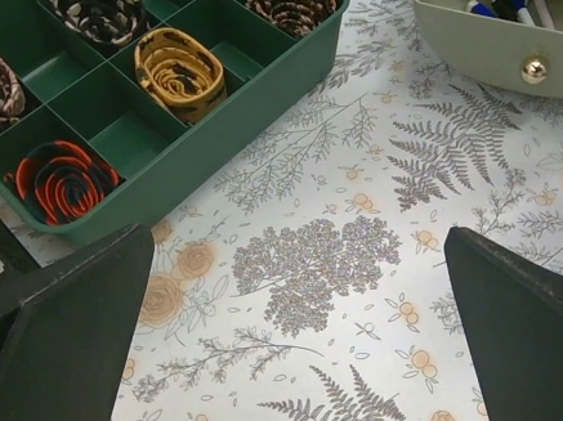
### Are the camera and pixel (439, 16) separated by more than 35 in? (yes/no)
No

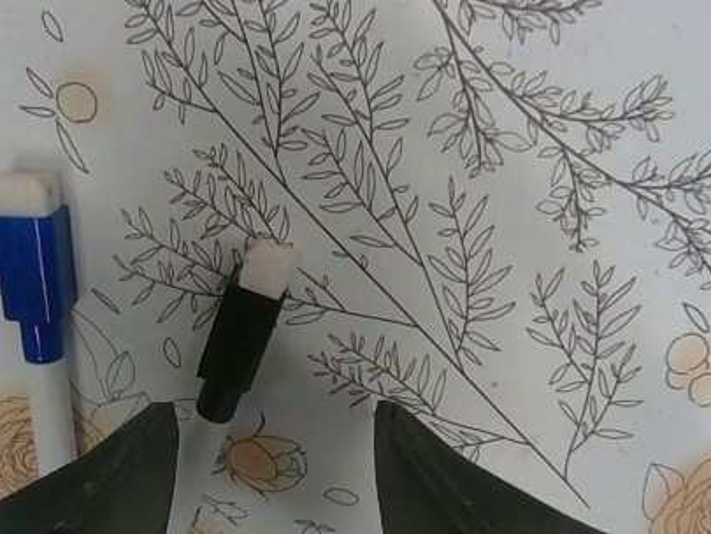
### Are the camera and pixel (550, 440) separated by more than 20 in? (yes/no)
No

